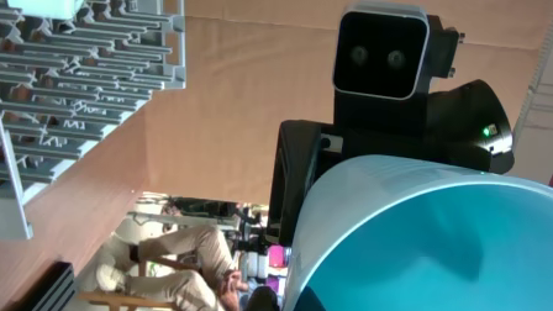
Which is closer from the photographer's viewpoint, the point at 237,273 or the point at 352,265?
the point at 352,265

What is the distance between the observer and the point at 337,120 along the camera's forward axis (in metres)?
0.231

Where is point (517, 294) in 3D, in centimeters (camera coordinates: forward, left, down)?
(11.8, -7.3, 4.2)

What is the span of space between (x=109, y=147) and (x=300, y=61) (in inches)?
15.59

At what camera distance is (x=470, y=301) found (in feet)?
0.424

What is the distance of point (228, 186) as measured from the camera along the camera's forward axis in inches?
36.64

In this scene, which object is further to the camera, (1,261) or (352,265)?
(1,261)

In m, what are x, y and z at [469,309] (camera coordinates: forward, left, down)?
(0.128, -0.063, 0.050)

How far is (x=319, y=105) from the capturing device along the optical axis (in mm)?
831

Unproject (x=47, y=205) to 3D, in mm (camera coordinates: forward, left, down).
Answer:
(566, 322, 70)

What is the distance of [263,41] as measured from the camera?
2.582 ft

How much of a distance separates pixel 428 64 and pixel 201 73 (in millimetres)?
676

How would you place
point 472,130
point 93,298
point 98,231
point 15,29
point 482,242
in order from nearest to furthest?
point 482,242, point 472,130, point 15,29, point 98,231, point 93,298

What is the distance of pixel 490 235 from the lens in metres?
0.124

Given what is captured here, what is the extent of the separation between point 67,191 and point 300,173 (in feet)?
1.813

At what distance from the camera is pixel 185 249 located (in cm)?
216.2

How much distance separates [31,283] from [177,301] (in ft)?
4.967

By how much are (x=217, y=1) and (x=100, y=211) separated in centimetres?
44.3

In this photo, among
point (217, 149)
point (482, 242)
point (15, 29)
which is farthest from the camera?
point (217, 149)

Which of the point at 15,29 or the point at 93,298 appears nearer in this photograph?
the point at 15,29

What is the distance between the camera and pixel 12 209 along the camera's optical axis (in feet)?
1.186

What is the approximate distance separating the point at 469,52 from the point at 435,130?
0.597 metres

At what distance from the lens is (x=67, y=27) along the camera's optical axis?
1.771ft
